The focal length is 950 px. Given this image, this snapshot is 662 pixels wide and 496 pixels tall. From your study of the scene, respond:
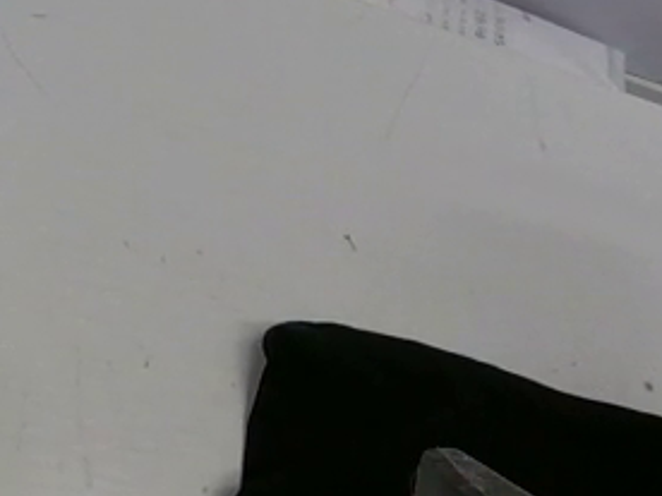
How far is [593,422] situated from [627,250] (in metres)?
0.140

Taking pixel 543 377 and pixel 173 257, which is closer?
pixel 173 257

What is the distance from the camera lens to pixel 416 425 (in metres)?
0.462

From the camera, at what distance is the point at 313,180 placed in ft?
1.705

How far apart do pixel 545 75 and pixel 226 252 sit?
11.37 inches

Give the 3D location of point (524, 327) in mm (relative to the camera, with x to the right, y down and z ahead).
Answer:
(107, 46, 550)

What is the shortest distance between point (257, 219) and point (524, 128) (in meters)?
0.215

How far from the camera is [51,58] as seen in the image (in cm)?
47.0

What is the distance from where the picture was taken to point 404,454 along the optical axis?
1.474ft

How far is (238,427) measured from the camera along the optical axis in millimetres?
431

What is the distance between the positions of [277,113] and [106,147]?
0.106 meters

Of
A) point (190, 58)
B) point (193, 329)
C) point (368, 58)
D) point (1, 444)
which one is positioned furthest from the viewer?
point (368, 58)

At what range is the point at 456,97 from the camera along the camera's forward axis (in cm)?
60.6

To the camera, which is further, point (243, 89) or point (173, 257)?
point (243, 89)

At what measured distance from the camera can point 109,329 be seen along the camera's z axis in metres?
0.420

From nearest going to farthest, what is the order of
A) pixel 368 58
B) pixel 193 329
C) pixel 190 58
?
pixel 193 329
pixel 190 58
pixel 368 58

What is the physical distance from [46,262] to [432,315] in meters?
0.211

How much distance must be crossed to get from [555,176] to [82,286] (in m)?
0.323

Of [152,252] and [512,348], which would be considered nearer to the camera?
[152,252]

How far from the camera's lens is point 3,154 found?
43.3 cm

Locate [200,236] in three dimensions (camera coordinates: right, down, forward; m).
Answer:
(-0.065, -0.006, 0.468)

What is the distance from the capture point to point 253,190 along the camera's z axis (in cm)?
49.6

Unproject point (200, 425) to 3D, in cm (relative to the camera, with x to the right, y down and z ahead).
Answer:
(-5.9, 8.1, 42.2)
